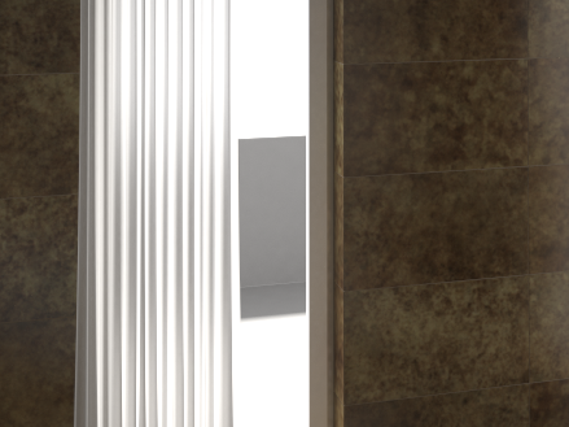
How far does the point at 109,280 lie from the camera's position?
352cm

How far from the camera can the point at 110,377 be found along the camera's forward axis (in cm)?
355

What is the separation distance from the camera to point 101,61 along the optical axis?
3348mm

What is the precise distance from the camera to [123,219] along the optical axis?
349 cm

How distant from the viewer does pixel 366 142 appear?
3609mm

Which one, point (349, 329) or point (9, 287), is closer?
point (9, 287)

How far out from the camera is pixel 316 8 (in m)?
3.58

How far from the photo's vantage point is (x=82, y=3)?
3.29 m

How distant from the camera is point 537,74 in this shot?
12.1ft

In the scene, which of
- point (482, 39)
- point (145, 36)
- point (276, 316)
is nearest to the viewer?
point (145, 36)

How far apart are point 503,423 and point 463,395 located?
18 cm

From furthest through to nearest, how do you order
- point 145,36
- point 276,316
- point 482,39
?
point 276,316
point 482,39
point 145,36

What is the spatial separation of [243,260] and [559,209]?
2.77 m

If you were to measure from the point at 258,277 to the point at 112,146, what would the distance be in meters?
3.03

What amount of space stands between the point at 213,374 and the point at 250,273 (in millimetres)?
2728

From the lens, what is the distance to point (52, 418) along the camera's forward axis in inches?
141

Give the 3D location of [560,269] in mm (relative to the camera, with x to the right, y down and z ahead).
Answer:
(923, 184, 3856)

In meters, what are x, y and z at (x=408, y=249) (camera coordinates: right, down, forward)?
(0.40, 0.11, 3.72)

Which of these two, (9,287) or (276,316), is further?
(276,316)

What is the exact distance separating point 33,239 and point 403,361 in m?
1.23

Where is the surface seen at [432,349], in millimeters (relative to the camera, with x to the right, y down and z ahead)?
(480, 424, 3812)

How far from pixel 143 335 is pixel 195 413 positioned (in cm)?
31

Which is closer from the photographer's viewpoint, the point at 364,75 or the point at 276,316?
the point at 364,75
